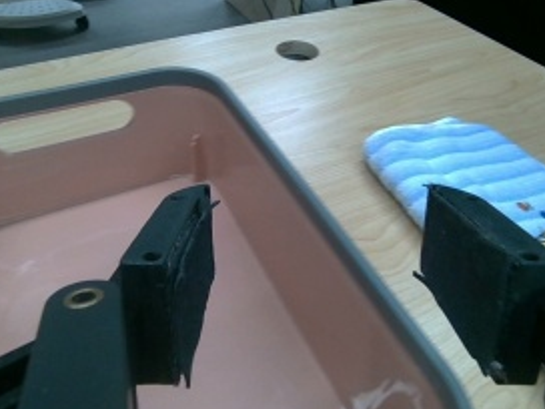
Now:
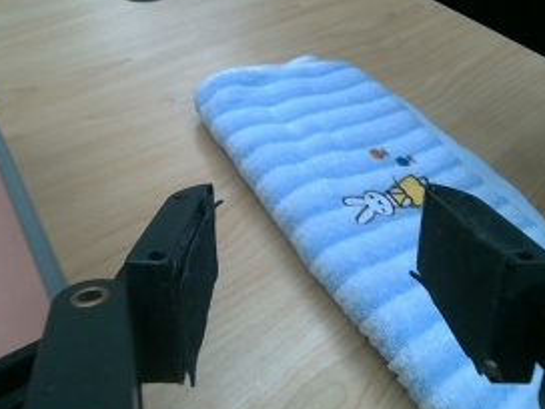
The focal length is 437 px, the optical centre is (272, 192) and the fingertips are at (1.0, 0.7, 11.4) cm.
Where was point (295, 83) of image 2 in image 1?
[446, 141]
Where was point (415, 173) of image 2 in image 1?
out of view
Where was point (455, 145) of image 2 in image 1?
out of view
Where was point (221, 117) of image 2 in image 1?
[391, 165]
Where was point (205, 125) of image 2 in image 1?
[372, 170]
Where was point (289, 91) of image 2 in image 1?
[443, 147]
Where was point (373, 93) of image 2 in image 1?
[513, 153]
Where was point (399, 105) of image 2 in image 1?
[537, 166]
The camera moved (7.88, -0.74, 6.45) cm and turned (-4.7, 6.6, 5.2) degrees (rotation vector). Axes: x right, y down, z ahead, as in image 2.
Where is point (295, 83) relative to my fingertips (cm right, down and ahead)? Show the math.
In image 1: (446, 141)
Lens distortion: small
Corrected for the turn = (446, 141) rotated by (4.7, -6.6, -5.2) degrees = (385, 94)
Disparity in x = 385 - 295 = 90 px
Pixels from centre = 385 - 272 = 113 px
Depth = (focal length * move right - pixels from centre * move ahead) / disparity = (437 * 7.88 - 113 * 6.45) / 90 = (3443.56 - 728.85) / 90 = 2714.71 / 90 = 30.2 cm
Right of the camera = (x - centre x) * depth / focal length = (295 - 272) * 30.2 / 437 = 1.6 cm
Down from the camera = (y - centre y) * depth / focal length = (83 - 192) * 30.2 / 437 = -7.5 cm
From the fingertips = (right, down, depth) - fingertips = (1.6, -7.5, 30.2) - (1.0, 0.7, 11.4) = (0.6, -8.2, 18.8) cm
Between the fingers? no
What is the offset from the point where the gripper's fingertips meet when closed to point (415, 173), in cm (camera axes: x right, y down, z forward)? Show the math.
In image 1: out of view, so can't triangulate
Depth: about 25.7 cm
Right of the camera = (x - centre x) * depth / focal length = (415 - 272) * 25.7 / 437 = 8.4 cm
Down from the camera = (y - centre y) * depth / focal length = (173 - 192) * 25.7 / 437 = -1.1 cm
From the fingertips = (right, down, depth) - fingertips = (8.4, -1.1, 25.7) - (1.0, 0.7, 11.4) = (7.4, -1.8, 14.3) cm
Between the fingers? no
